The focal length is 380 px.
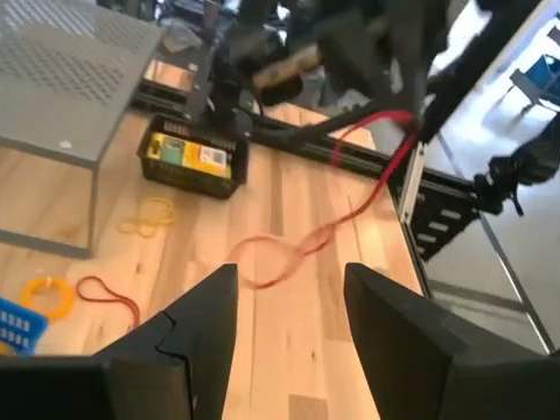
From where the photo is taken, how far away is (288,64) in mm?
250

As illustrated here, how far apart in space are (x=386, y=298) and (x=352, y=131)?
0.811m

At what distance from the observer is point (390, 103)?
0.683 ft

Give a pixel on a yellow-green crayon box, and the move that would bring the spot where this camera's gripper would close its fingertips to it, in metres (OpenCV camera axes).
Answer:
(187,156), offset (-0.143, -0.099, 0.447)

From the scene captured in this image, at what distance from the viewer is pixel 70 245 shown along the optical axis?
1.407ft

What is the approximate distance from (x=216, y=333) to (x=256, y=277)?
43.2 centimetres

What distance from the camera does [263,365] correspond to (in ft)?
1.376

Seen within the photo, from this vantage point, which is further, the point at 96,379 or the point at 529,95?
the point at 529,95

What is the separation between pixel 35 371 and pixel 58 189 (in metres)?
0.517

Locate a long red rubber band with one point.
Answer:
(392,169)

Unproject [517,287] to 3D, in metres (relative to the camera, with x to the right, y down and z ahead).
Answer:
(1.308, 0.429, 2.133)

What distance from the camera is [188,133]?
0.595m

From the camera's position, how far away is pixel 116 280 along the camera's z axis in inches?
16.60

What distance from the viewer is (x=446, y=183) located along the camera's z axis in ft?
2.701

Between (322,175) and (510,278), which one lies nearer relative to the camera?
(322,175)

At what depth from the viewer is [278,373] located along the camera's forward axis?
0.420 m

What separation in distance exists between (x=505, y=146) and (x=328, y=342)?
3.582 metres

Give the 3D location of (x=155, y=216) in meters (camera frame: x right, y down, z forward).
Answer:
(-0.169, 0.009, 0.505)

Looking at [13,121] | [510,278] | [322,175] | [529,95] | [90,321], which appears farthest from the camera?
[529,95]
